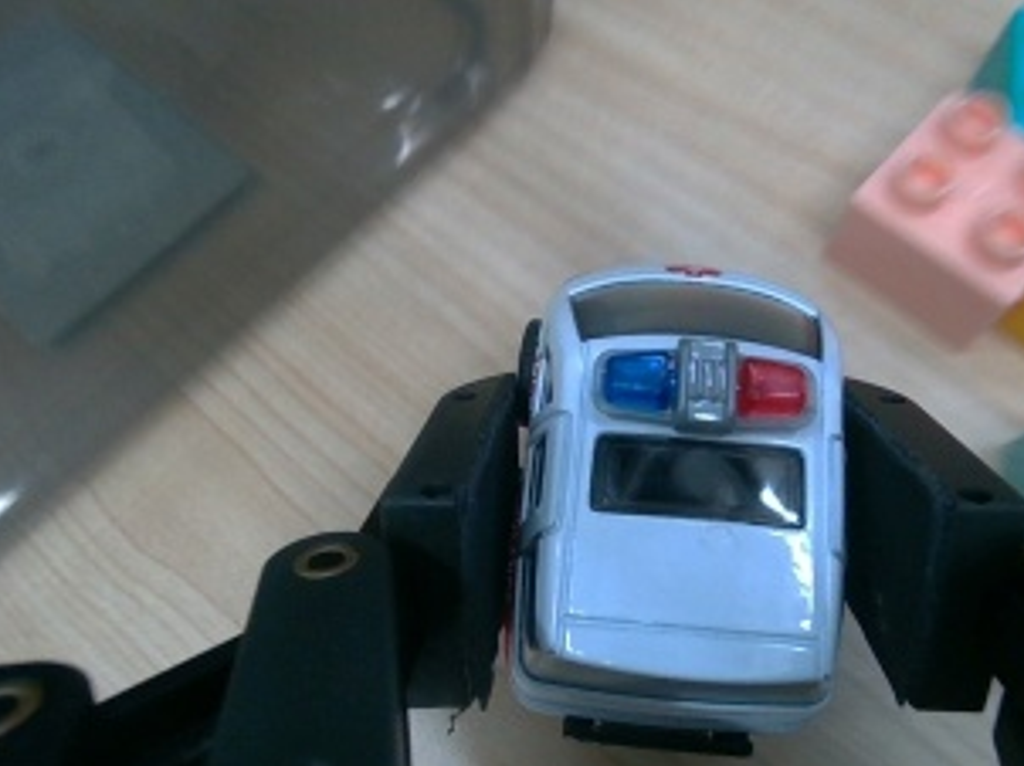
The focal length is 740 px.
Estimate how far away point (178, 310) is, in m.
0.13
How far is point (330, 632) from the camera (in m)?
0.06
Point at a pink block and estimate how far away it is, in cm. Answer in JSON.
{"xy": [971, 208], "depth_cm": 12.3}
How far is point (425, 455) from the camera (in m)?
0.08
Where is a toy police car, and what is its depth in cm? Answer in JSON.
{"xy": [679, 506], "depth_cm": 7.8}
